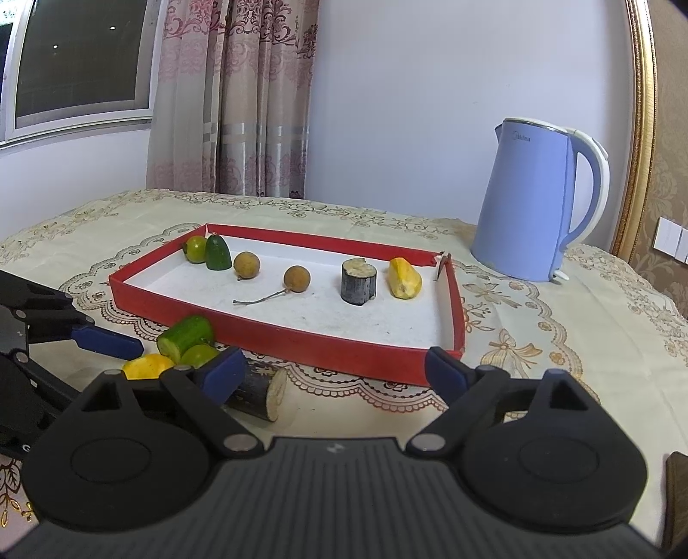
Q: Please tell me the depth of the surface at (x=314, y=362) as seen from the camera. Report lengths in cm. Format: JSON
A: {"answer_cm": 22.7}
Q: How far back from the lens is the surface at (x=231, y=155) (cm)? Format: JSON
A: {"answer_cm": 100.4}
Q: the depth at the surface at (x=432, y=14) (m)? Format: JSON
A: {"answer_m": 0.916}
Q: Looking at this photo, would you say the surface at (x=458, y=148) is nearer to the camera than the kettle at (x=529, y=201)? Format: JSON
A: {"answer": false}
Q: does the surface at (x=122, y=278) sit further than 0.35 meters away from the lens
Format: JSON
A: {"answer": false}
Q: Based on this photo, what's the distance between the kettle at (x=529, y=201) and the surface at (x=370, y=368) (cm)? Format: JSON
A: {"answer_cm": 34.6}
